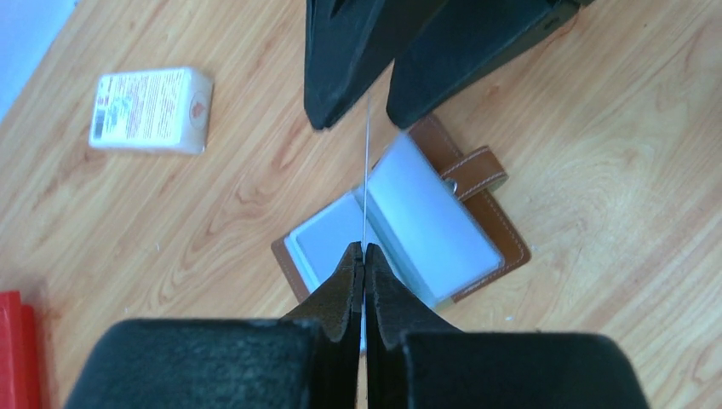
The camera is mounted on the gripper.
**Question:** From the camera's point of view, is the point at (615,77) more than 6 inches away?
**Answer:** yes

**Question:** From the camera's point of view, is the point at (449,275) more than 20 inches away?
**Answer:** no

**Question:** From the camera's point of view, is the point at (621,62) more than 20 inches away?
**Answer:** no

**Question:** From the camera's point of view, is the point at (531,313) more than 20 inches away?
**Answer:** no

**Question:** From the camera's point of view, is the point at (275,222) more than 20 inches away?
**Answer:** no

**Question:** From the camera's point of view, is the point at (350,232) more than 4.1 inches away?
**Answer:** yes

